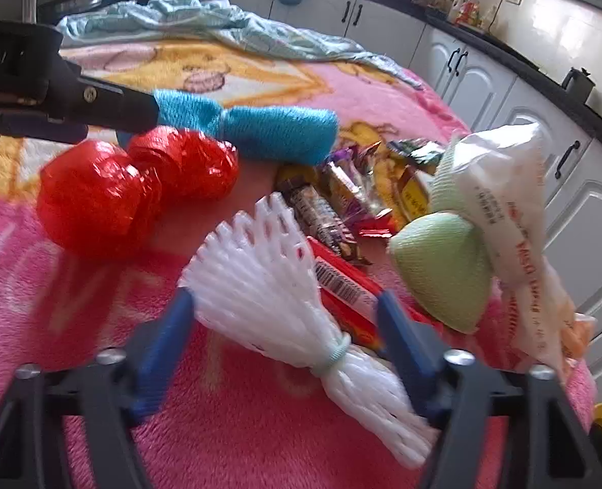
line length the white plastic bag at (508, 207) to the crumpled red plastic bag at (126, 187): 19.0 cm
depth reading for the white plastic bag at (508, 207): 14.2 cm
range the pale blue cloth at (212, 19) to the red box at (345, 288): 53.0 cm
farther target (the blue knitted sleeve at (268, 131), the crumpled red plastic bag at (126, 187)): The blue knitted sleeve
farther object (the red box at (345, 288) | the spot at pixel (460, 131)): The spot at pixel (460, 131)
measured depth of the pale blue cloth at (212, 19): 42.6 cm
